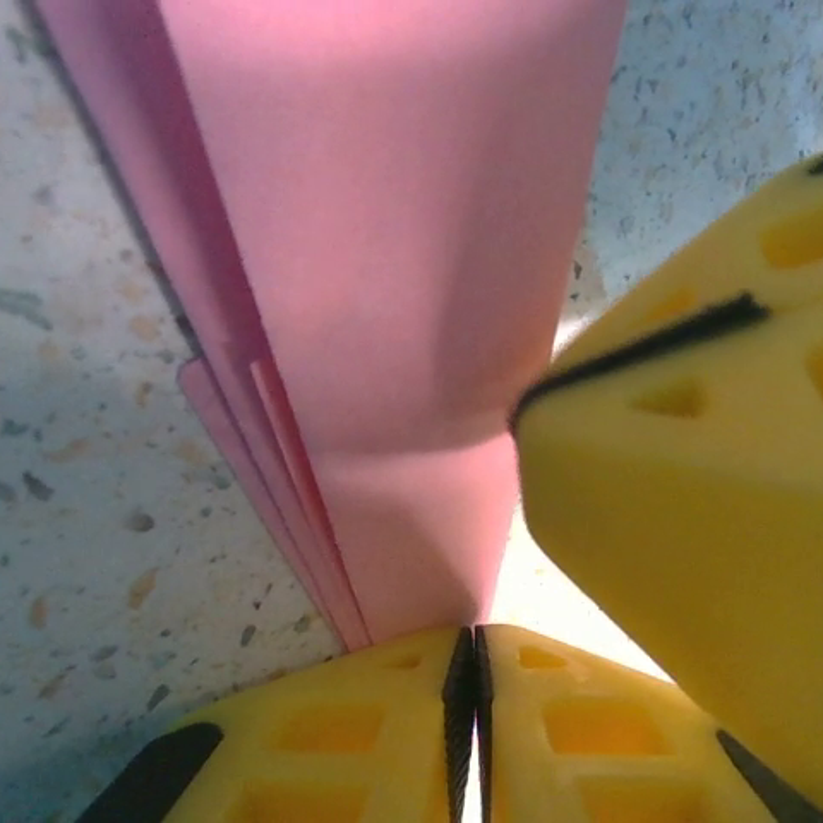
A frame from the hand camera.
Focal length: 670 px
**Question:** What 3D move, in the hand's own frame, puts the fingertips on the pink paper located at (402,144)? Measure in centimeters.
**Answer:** 0.5 to the left, then 6.8 up, then 1.2 back

